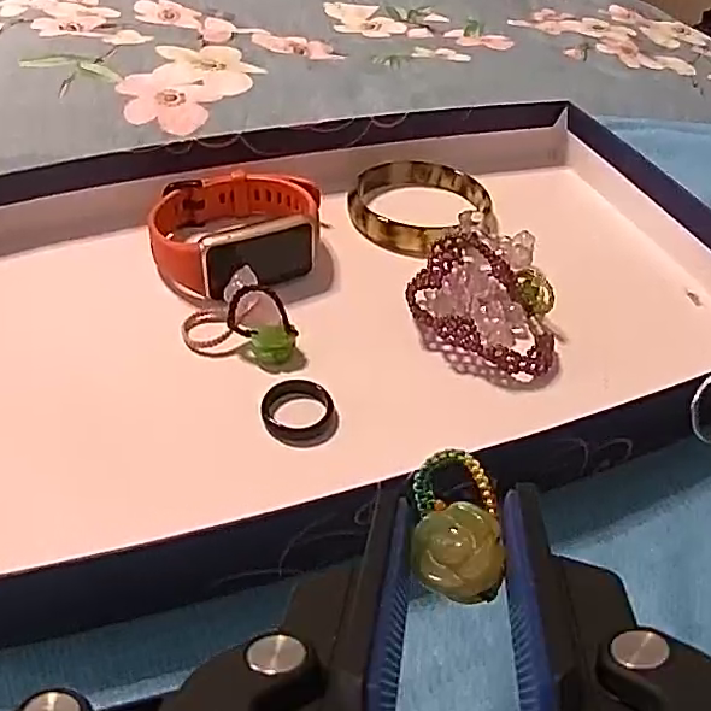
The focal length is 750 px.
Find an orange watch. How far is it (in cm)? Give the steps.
Pixel: (278, 259)
Edges: (152, 249), (318, 218)
Apparent span = √((318 − 152)² + (249 − 218)²) = 169 px
True span ≈ 6.1 cm
Distance from the camera = focal length × true span / apparent span = 750 × 6.1 / 169 = 27.1 cm
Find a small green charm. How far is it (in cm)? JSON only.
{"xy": [453, 542], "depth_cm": 12.1}
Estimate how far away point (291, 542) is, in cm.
16.9
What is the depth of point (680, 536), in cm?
20.6
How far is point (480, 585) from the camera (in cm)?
11.9
